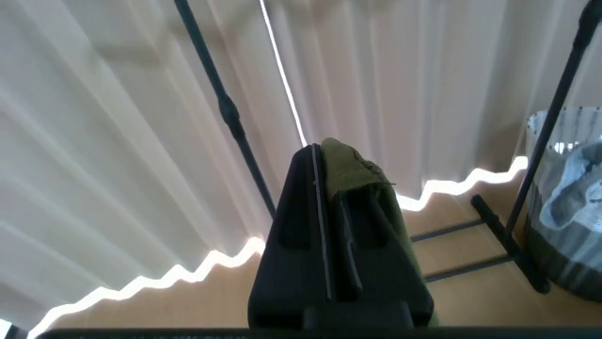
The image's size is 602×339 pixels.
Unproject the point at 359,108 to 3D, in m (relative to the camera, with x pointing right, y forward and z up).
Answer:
(0.201, 0.968, 0.190)

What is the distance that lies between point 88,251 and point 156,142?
25.01 inches

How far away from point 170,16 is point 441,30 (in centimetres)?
70.5

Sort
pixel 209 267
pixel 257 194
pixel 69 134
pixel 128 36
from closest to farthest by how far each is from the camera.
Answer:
pixel 128 36 < pixel 69 134 < pixel 257 194 < pixel 209 267

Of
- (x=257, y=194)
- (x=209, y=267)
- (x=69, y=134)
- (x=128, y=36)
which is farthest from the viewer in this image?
(x=209, y=267)

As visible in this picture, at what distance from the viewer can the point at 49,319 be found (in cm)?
143.8

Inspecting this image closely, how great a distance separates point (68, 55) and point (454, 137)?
3.873 feet

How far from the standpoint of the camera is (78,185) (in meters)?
1.015

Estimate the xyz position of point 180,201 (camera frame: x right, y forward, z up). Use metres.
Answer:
(-0.413, 1.101, -0.113)

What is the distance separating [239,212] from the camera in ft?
3.878

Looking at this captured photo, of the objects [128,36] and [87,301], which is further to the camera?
[87,301]

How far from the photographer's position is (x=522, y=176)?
120.4 centimetres

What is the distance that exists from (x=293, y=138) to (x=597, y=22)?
786 mm

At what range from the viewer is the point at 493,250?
1087 mm

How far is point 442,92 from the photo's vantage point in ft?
3.128

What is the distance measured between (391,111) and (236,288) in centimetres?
91.1

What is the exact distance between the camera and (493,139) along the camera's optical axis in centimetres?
109.4

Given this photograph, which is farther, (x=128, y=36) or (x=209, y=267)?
(x=209, y=267)

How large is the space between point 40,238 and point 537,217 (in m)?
1.688

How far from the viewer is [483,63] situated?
90.5 centimetres

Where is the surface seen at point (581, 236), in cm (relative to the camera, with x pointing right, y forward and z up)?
(74.5, 79.1, -17.6)

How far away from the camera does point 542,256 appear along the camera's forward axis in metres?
0.949
